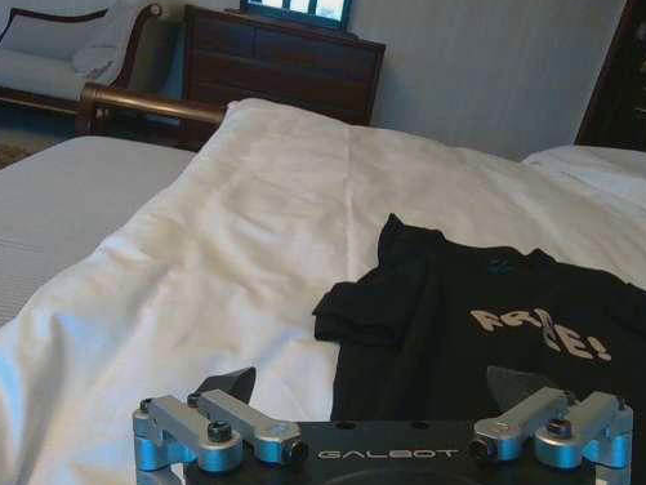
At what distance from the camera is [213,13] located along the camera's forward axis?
2.937 m

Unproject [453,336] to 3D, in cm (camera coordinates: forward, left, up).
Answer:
(50.4, -13.1, -9.4)

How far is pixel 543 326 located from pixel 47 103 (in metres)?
3.041

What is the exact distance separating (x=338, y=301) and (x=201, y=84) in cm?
286.4

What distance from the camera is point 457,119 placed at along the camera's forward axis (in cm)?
363.7

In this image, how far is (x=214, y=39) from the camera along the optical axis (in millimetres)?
2982

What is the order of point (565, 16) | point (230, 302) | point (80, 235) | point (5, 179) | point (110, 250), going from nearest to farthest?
point (230, 302) → point (110, 250) → point (80, 235) → point (5, 179) → point (565, 16)

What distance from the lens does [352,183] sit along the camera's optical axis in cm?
94.2

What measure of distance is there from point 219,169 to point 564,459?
856 mm

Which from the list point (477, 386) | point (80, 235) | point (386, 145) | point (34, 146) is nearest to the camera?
point (477, 386)

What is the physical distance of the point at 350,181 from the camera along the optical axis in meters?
0.955

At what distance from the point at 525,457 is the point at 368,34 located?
11.831 feet

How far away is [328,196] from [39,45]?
10.819 ft

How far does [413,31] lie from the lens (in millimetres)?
3424

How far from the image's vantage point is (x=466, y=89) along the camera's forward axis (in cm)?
356.1

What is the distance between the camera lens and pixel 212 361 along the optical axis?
0.416 meters

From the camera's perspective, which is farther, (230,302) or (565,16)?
(565,16)

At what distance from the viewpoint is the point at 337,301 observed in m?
0.490

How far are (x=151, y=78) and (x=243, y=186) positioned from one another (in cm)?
259.1

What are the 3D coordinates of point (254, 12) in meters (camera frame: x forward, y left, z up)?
(3.359, 0.438, 1.485)

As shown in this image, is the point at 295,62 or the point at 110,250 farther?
the point at 295,62

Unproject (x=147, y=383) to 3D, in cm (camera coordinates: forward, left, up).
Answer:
(38.6, 13.2, -10.7)

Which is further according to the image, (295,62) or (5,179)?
(295,62)
